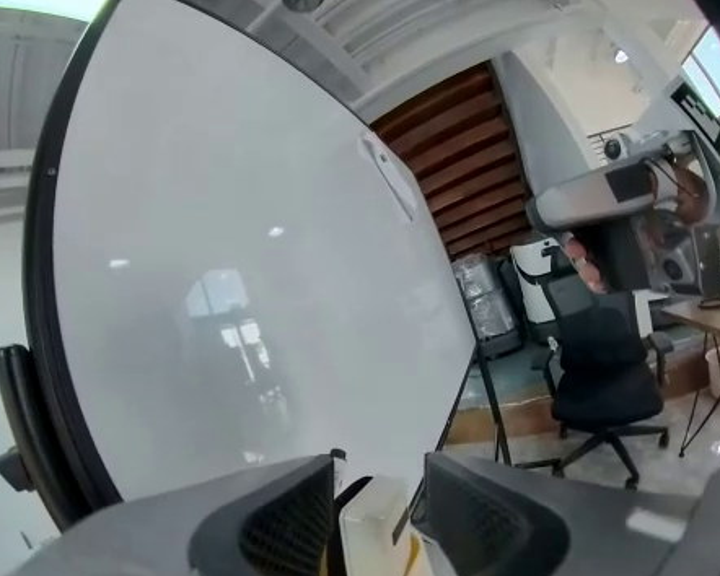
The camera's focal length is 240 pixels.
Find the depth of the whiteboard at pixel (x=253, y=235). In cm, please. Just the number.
23.8
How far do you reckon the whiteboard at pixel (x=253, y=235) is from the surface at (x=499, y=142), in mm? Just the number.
2794
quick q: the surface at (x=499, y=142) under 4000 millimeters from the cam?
yep
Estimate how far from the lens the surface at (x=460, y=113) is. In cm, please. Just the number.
190.3
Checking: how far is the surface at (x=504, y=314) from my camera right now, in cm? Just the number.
215.9
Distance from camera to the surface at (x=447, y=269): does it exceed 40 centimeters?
yep
